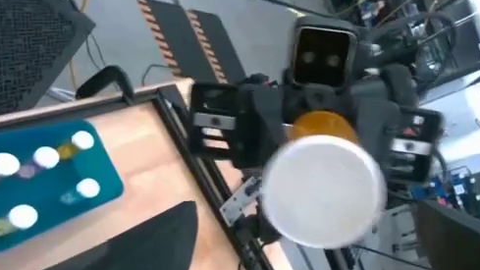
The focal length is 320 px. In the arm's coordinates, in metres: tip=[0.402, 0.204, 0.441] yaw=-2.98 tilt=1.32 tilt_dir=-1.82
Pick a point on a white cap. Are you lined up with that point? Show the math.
White cap: pixel (324, 191)
Going straight down, the gripper lands at: (282, 225)
Offset right in the picture ~ 0.003 m
Offset up in the picture ~ 0.010 m
Picture right, in the arm's axes = (cos(yaw), sin(yaw)) = (cos(-2.98), sin(-2.98)) = (-0.987, -0.161)
Picture up, in the arm's axes = (-sin(yaw), cos(yaw)) = (0.161, -0.987)
Move = offset right * picture right + offset up * picture up = 0.003 * (-0.987, -0.161) + 0.010 * (0.161, -0.987) = (-0.001, -0.010) m
Goal = tip + move = (0.402, 0.204) + (-0.001, -0.010) = (0.401, 0.194) m
Length of the move = sqrt((-0.001)**2 + (-0.010)**2) = 0.010 m
Lined up (within 0.02 m)? 0.010 < 0.02, so yes
